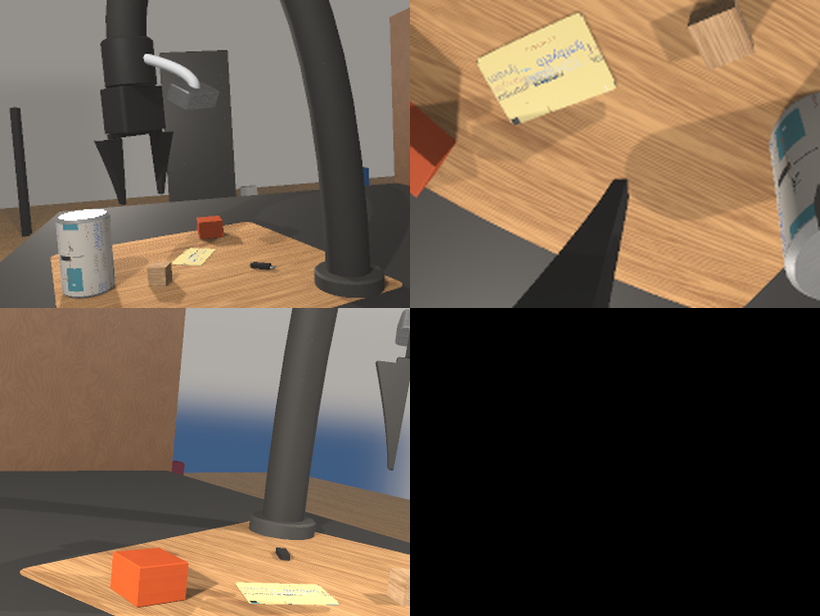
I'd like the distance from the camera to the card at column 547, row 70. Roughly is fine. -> 290 mm
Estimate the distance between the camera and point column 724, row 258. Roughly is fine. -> 353 mm
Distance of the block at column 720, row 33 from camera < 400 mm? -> Yes
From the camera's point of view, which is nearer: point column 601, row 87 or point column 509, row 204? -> Point column 601, row 87
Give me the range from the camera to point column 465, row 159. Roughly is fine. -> 352 mm
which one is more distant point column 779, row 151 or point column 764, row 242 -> Point column 764, row 242
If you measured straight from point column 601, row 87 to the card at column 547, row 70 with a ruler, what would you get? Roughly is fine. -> 38 mm
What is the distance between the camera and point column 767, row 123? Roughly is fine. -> 277 mm
